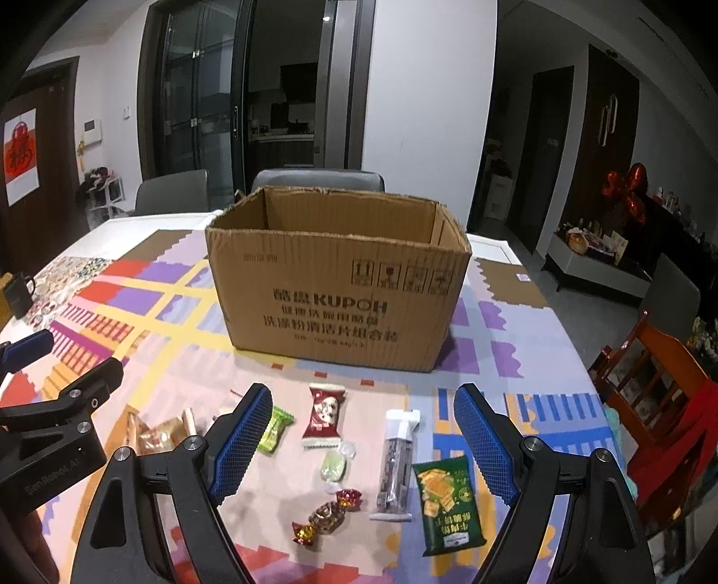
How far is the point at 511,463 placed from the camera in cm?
6.5

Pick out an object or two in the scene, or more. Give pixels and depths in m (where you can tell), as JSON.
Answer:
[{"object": "pale green candy", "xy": [334, 465], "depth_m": 0.205}, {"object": "grey stick bar", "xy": [397, 457], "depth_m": 0.206}, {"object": "open cardboard box", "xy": [337, 292], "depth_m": 0.237}, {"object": "wooden chair", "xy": [650, 382]}, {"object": "red packet", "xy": [325, 415], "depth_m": 0.233}, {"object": "dark green cracker bag", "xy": [448, 502], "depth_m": 0.177}]

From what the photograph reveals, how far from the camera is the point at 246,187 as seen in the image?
1.497m

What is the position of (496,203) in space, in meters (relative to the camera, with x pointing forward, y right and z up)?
(3.076, 1.704, 1.354)

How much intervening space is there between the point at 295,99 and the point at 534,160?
304.8 cm

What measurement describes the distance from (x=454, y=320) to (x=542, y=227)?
8.729 feet

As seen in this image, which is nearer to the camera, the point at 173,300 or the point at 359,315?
the point at 359,315

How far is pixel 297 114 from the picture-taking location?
292.7cm

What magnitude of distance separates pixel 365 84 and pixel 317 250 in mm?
1291

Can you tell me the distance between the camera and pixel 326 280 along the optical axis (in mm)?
230

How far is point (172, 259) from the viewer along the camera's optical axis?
47.0 centimetres

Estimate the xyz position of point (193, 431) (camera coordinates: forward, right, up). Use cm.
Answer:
(19.8, -15.3, -10.9)

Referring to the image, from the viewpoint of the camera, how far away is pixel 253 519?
163 mm

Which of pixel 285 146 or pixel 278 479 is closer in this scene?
pixel 278 479

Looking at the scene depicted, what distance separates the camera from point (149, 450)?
0.157 m

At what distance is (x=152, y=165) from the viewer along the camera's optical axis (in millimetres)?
1355

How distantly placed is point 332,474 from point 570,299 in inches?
96.23

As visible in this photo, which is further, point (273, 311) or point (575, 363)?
point (575, 363)
